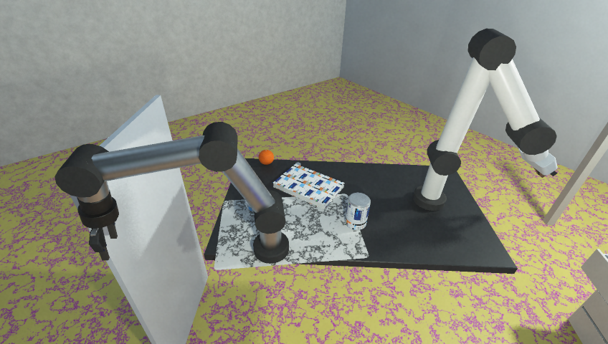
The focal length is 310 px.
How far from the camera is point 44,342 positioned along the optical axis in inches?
62.81

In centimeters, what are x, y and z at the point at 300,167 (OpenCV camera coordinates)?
(-1.7, -2.0, 129.8)

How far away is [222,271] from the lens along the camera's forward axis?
6.457 ft

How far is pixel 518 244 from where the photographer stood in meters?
2.210

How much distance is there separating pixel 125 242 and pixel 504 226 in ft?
8.253

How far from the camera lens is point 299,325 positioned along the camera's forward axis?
169.9 cm

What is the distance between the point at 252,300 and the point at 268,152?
988 mm

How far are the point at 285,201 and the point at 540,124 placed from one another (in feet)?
2.667

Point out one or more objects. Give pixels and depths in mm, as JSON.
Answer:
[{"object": "book", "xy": [309, 185], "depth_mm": 1197}, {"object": "can", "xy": [357, 211], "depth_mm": 989}]

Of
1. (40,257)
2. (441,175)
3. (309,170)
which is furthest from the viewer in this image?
(40,257)

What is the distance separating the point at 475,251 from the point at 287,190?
667mm

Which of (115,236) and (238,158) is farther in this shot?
(115,236)

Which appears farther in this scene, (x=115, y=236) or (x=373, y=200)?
(x=373, y=200)

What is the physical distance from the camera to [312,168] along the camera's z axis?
133.5 centimetres

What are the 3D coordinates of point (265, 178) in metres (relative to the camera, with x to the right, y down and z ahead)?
(-0.158, 0.025, 1.269)

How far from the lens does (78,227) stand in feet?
7.371

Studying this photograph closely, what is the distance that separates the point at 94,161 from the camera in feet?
2.177

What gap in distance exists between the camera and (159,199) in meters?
1.262
